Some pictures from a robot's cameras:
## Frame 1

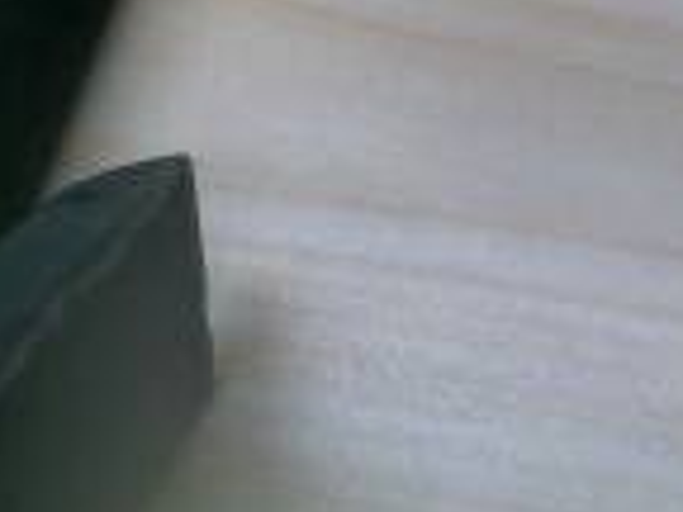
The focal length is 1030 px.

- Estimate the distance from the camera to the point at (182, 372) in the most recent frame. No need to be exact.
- 101mm
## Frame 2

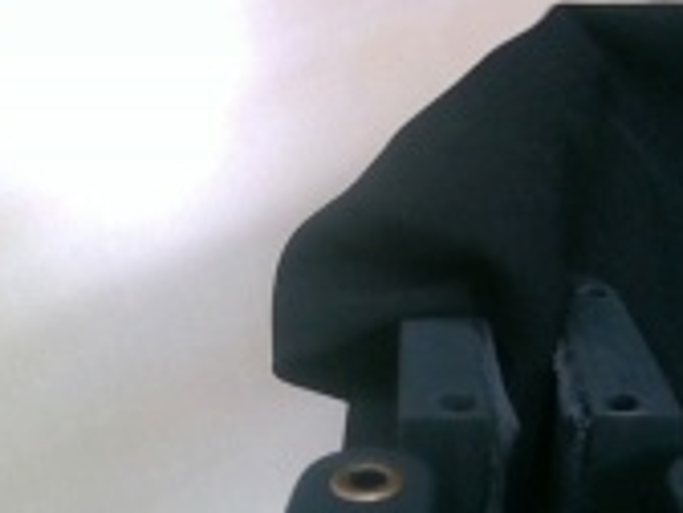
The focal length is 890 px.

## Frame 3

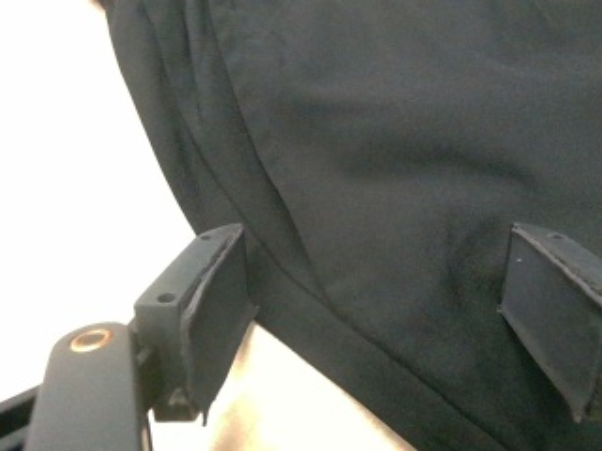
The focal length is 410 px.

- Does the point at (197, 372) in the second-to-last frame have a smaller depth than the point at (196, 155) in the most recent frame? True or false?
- false
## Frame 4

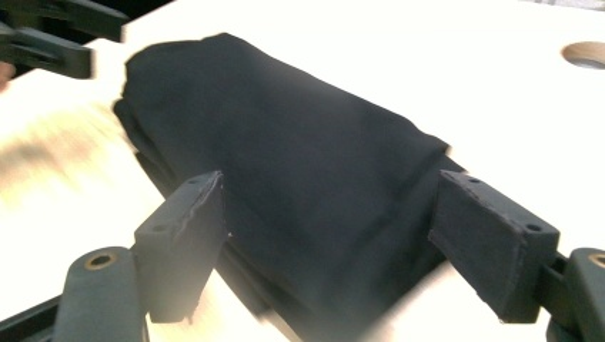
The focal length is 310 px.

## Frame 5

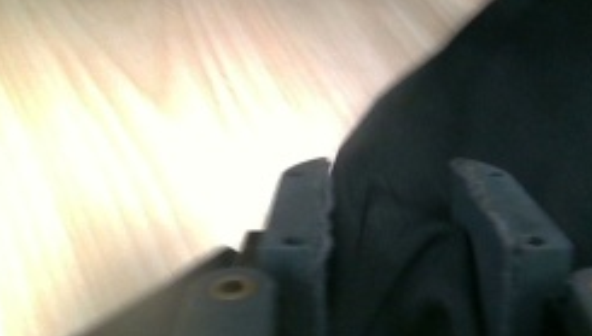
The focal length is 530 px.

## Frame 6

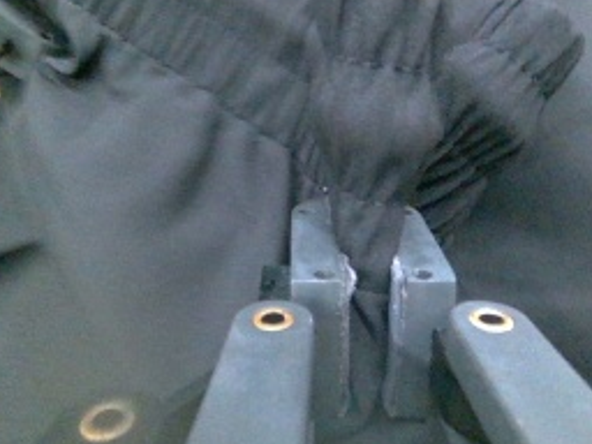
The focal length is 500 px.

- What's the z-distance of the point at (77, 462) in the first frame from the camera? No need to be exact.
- 77mm
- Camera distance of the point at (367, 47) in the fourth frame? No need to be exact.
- 336mm
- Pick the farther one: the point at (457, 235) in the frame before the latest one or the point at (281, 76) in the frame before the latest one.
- the point at (281, 76) in the frame before the latest one
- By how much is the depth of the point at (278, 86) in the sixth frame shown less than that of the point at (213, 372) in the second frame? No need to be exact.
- 92mm
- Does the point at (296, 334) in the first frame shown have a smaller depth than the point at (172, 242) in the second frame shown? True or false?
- true
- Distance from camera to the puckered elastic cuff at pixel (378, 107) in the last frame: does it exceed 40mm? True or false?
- true
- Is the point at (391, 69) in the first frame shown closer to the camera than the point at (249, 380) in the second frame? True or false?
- true
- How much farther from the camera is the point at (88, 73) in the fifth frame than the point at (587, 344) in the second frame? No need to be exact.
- 62mm
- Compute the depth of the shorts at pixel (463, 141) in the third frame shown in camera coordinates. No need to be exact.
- 126mm
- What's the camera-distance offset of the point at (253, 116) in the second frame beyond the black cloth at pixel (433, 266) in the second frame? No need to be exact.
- 186mm
